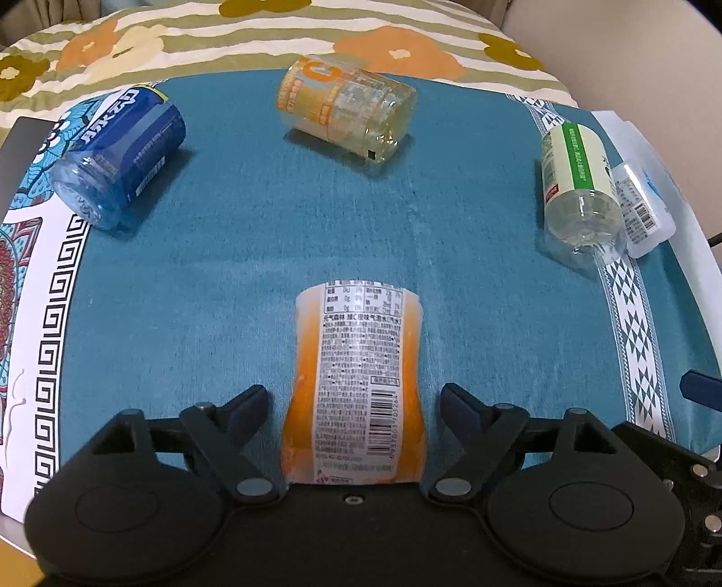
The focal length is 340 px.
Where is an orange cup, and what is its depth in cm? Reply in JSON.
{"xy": [356, 388], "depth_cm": 11.7}
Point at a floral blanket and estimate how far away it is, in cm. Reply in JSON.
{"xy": [270, 40], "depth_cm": 54.1}
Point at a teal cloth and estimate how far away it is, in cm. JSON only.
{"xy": [270, 252], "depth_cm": 18.9}
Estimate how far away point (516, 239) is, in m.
0.215
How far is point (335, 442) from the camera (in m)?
0.110
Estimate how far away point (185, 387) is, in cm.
16.0
